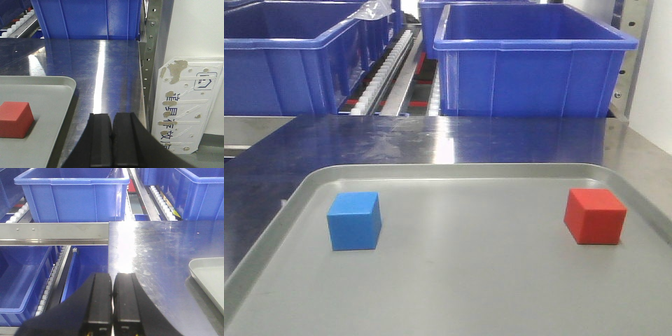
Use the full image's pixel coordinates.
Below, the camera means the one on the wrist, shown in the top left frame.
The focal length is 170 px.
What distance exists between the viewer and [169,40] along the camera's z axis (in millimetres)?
787

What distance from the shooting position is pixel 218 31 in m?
0.748

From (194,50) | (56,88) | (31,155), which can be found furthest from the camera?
(194,50)

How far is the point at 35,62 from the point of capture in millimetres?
447

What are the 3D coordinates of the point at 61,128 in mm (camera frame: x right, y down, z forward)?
(-71, 69, 242)

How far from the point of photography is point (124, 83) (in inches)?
14.12

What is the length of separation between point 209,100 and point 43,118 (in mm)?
888

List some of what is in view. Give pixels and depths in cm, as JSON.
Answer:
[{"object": "tray", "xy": [42, 90], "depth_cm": 33.1}, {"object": "white scraped sign", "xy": [185, 105], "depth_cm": 92.5}, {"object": "red block", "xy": [14, 119], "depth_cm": 22.2}]

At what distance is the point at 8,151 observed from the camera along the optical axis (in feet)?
0.734

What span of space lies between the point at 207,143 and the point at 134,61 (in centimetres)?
101.1

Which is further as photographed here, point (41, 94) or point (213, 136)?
point (213, 136)

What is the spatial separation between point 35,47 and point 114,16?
0.853 ft

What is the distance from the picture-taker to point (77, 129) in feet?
0.849

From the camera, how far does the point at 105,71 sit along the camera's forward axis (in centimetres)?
40.1

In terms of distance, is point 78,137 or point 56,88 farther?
point 56,88

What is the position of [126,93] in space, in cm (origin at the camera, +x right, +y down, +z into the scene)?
(2.8, 2.9, 33.1)

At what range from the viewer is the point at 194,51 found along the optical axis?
798mm

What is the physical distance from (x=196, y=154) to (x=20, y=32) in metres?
1.198
